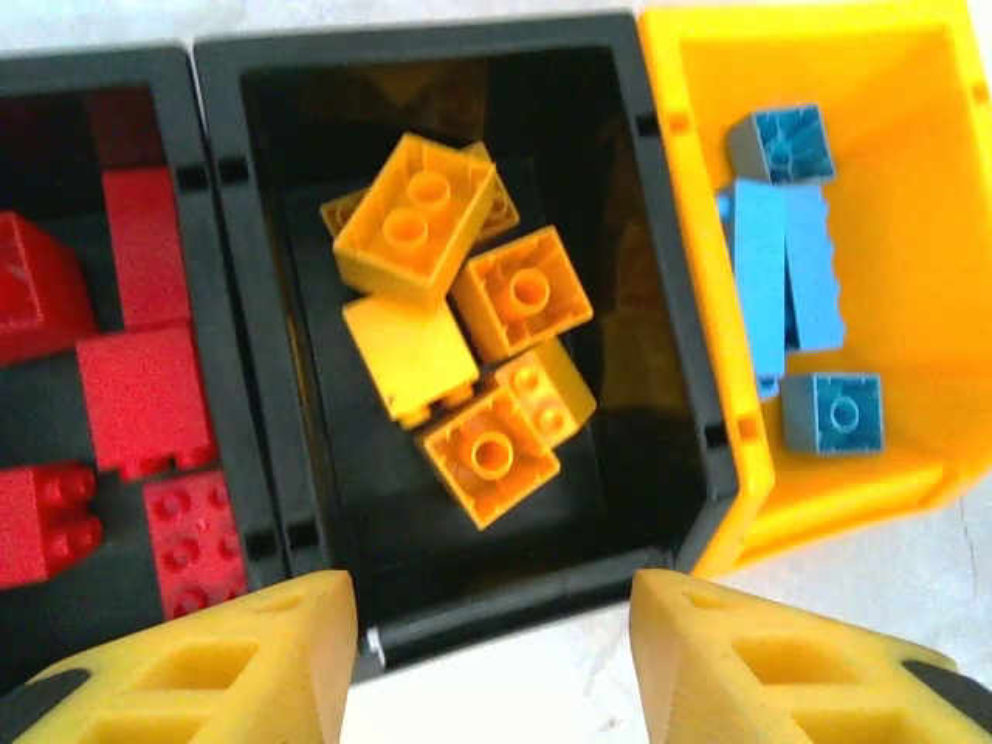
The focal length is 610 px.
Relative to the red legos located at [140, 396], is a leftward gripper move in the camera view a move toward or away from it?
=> toward
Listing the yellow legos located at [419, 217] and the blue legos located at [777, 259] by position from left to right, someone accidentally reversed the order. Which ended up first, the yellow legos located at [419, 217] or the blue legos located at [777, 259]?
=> the blue legos
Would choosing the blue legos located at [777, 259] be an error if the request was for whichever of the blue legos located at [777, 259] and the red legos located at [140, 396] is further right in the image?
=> no
